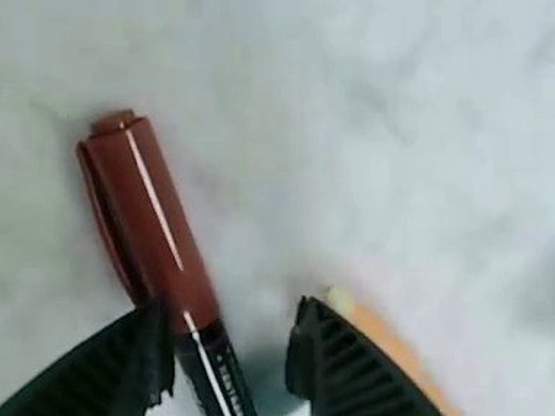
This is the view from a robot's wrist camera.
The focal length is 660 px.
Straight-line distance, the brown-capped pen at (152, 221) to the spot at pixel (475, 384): 9 centimeters.
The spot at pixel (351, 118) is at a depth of 15 centimeters.
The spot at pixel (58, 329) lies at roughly 14 centimeters from the camera.
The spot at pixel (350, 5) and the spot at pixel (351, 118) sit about 2 centimeters from each other.
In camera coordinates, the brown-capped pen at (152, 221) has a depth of 13 centimeters.
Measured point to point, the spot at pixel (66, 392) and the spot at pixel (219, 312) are 4 centimeters apart.
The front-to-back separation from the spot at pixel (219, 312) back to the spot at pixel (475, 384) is 2 centimeters.
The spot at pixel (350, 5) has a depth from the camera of 14 centimeters.
